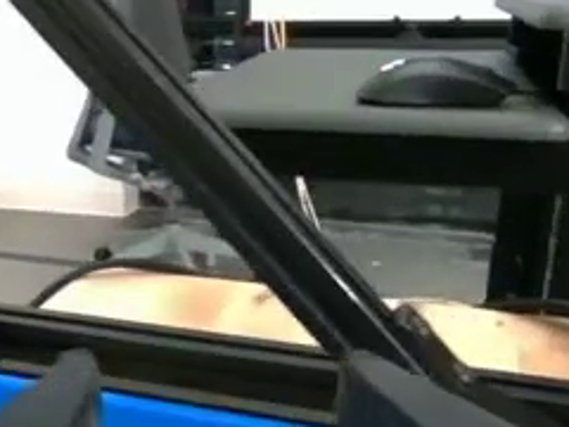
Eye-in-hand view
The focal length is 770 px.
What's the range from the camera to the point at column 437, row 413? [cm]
approx. 8.5 cm

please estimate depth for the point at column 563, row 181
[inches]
approx. 25.7 in

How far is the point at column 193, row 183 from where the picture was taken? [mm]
approx. 256 mm

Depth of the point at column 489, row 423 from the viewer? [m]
approx. 0.085 m

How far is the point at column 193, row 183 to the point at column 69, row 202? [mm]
approx. 3072 mm

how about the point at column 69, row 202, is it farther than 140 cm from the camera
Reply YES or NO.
YES

